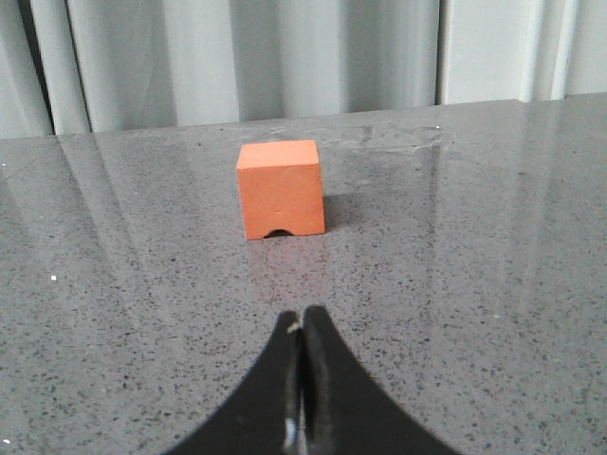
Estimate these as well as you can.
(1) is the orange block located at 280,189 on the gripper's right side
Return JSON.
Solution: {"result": false}
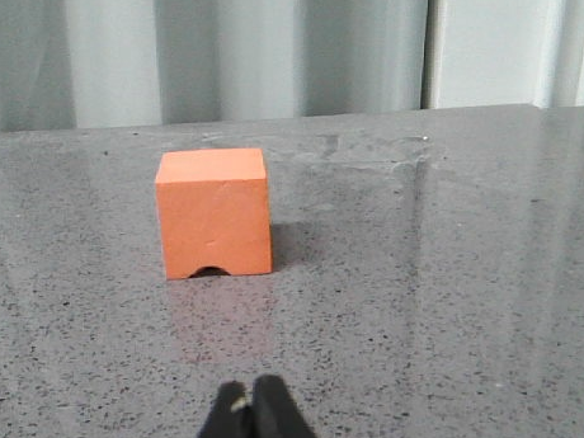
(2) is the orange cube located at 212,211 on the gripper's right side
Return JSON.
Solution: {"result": false}
